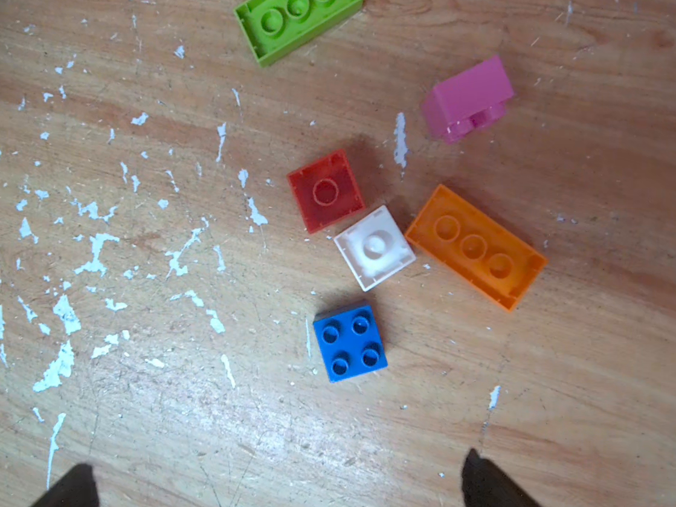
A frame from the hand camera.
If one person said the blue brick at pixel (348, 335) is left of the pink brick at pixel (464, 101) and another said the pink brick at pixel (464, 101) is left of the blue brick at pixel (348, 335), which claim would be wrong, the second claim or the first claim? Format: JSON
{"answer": "the second claim"}
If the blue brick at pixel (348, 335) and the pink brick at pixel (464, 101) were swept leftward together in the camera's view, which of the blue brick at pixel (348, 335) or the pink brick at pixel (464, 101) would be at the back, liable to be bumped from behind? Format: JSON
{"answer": "the pink brick"}
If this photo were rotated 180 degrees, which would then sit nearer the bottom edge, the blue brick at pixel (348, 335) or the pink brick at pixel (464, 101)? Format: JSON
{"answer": "the pink brick"}
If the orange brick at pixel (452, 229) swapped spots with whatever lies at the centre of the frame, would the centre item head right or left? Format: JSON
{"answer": "right"}
